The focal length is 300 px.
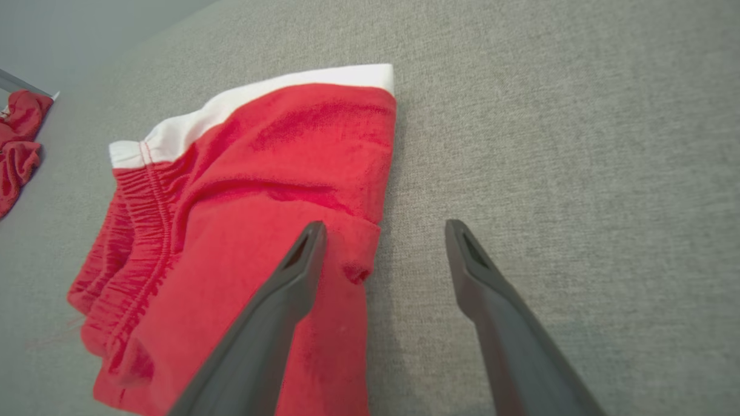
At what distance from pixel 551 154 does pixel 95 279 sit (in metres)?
0.224

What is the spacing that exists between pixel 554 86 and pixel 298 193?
0.126 meters

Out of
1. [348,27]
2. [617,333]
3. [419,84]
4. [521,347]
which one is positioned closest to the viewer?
[521,347]

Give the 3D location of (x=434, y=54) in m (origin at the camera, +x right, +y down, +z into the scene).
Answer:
(0.036, -0.086, 0.164)

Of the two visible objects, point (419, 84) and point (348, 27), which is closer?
point (419, 84)

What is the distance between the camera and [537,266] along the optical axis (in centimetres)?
11.6

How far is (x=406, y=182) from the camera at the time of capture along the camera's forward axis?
14.5 centimetres

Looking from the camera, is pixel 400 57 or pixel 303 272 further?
pixel 400 57

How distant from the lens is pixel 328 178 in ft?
0.405

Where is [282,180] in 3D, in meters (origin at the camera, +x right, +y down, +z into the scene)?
(-0.036, -0.012, 0.124)

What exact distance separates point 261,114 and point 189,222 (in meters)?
0.061

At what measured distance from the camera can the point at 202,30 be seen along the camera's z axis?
0.287m

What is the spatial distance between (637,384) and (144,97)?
39.0 centimetres

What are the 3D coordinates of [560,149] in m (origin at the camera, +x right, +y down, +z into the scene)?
(0.082, -0.025, 0.125)

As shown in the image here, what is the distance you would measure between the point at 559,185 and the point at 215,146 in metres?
0.157

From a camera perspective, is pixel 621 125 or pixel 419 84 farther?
pixel 419 84

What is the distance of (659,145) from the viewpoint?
11.2 centimetres

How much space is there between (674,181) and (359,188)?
0.397 ft

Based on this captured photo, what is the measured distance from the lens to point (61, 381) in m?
0.208

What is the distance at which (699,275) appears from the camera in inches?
3.84

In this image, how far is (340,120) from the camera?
0.133 m

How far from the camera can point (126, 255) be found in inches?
6.02

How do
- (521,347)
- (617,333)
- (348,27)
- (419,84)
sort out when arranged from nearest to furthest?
(521,347) → (617,333) → (419,84) → (348,27)
